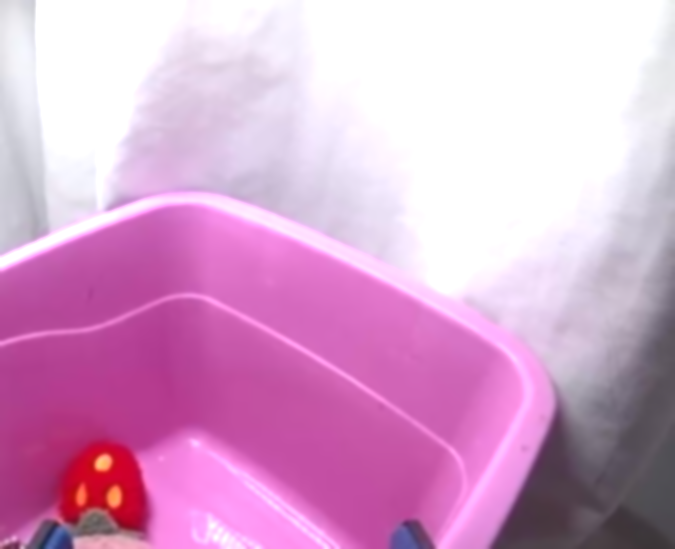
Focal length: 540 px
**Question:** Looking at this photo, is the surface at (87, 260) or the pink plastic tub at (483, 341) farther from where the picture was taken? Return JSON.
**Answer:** {"estimate": "surface at (87, 260)"}

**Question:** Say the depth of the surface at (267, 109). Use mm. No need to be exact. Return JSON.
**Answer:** {"estimate_mm": 303}

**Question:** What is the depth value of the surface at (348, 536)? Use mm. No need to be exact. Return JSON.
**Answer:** {"estimate_mm": 319}

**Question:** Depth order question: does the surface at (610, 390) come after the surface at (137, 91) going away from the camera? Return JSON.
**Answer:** {"estimate": false}

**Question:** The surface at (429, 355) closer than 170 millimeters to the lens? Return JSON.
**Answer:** {"estimate": false}

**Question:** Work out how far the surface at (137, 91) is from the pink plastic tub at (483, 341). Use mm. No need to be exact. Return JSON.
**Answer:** {"estimate_mm": 214}

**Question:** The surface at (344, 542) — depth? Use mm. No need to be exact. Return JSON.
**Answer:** {"estimate_mm": 320}

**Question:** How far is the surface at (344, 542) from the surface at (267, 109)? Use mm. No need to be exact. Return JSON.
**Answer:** {"estimate_mm": 272}

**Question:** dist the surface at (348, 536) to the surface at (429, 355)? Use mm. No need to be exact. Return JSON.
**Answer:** {"estimate_mm": 148}

